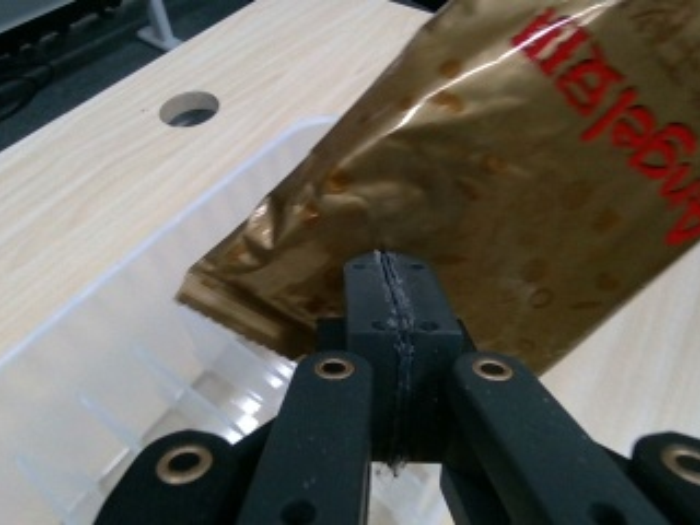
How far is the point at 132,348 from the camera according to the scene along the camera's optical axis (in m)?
0.21

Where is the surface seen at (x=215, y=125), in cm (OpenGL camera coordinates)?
(-10.9, 11.0, -38.0)

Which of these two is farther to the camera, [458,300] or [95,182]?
[95,182]

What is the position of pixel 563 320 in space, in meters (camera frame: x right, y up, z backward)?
(0.056, -0.015, -0.126)

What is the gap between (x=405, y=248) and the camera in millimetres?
110

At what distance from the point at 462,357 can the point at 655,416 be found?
0.722ft

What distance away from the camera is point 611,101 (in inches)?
3.74

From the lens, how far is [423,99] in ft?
0.31

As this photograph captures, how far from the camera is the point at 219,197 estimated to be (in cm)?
21.3

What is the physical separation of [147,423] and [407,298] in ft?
0.65

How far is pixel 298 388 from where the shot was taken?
0.07 m

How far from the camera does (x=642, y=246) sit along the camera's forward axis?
111 millimetres

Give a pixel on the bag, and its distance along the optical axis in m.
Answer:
(534,187), 0.101 m

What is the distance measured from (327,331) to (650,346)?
9.54 inches

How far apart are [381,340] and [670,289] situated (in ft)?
0.90

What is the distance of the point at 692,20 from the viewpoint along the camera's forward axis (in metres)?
0.09

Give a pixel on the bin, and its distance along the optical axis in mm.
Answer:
(97,362), 193 mm

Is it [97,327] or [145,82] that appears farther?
[145,82]
